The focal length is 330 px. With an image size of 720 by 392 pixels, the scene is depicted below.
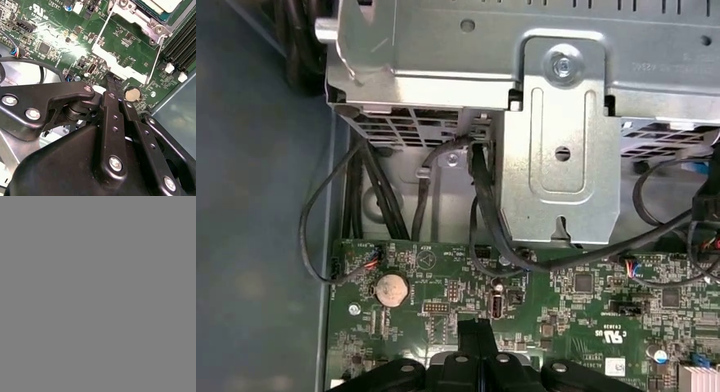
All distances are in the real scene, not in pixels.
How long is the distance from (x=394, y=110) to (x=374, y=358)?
155 millimetres

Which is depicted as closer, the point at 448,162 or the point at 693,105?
the point at 693,105

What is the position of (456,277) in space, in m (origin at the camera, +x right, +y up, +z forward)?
(0.000, -0.050, 0.208)

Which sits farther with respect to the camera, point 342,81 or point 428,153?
point 428,153

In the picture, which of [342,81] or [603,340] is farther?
[603,340]

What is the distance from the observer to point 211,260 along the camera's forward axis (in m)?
0.105

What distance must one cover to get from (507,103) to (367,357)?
175 millimetres

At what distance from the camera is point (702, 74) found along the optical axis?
134mm

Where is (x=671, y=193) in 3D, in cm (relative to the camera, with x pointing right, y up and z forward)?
(15.2, 0.4, 22.8)

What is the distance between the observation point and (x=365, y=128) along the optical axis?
0.175 meters

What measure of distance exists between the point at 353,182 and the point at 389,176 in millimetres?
25

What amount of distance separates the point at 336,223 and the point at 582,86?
0.550 feet

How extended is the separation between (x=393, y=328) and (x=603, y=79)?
0.594ft

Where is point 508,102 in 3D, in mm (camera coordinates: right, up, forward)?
(22, 40, 136)

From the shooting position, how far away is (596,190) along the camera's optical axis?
130 millimetres

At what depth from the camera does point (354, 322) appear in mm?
205

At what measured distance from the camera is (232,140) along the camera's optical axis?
11.4 cm

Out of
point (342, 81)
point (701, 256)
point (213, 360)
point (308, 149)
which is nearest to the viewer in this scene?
point (213, 360)

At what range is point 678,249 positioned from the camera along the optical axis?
0.220 meters

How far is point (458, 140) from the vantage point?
182 mm

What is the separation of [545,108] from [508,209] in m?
0.044

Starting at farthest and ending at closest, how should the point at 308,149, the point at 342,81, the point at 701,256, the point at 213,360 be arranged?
the point at 701,256
the point at 308,149
the point at 342,81
the point at 213,360

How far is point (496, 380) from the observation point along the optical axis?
96 millimetres
